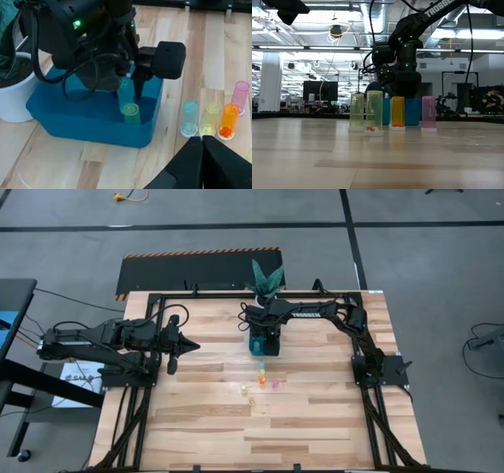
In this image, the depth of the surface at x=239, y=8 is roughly 66.3 centimetres.
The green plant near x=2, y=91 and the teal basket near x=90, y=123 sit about 14.5 centimetres from each other.
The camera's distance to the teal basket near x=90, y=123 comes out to 39.2 centimetres.
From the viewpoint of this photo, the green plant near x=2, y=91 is 43.7 centimetres away.
